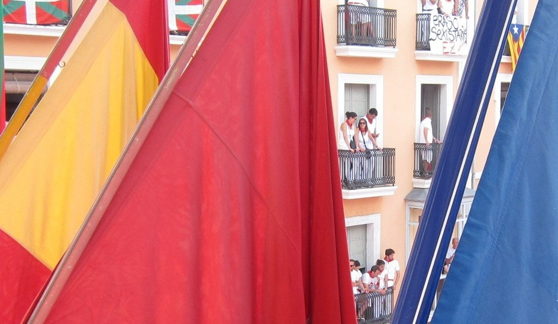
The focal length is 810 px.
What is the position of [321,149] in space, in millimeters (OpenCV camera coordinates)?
(182, -52, 3505)

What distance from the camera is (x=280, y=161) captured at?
11.2ft

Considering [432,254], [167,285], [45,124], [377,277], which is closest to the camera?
[432,254]

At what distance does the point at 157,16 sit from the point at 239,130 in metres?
1.33

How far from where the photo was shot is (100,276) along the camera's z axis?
10.4 feet

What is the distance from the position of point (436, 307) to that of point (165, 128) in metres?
1.75

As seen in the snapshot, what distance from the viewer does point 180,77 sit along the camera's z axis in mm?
3309

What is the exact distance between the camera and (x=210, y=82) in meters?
3.35

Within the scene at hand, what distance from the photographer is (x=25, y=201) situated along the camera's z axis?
401cm

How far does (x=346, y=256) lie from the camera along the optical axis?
3.55 meters

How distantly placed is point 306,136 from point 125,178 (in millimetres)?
795

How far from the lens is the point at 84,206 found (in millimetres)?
4166

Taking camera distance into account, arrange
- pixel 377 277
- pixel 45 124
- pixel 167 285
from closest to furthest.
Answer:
pixel 167 285
pixel 45 124
pixel 377 277

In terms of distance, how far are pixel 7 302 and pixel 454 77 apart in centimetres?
1368

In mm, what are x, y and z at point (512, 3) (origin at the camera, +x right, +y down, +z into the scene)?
(525, -359, 1791)

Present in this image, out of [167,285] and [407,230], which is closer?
[167,285]

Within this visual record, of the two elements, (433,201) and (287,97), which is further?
(287,97)

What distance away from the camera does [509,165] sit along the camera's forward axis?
1812 mm

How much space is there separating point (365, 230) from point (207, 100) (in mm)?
12175

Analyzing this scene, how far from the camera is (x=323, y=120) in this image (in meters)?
3.51

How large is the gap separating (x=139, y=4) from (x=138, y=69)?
34 centimetres

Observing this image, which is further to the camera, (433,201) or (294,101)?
(294,101)

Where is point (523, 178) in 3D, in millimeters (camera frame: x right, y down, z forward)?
(564, 39, 1826)
